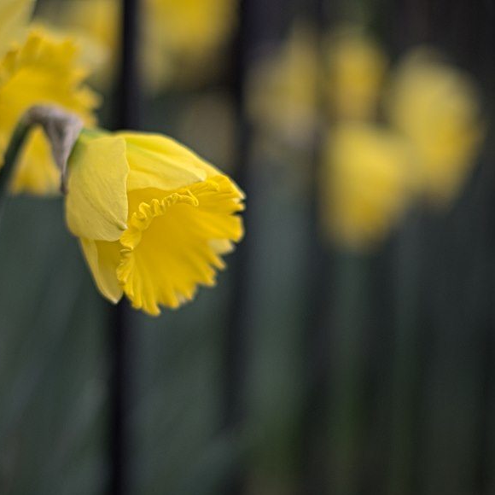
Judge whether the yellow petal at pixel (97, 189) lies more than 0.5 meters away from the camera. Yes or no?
No
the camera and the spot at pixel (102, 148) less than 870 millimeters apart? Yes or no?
Yes
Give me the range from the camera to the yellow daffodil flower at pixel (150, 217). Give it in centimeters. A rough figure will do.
About 37 centimeters
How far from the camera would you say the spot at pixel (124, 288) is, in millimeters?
About 368 millimeters
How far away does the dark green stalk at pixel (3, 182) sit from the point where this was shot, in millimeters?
About 401 millimeters
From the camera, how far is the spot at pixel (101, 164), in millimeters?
About 379 millimeters
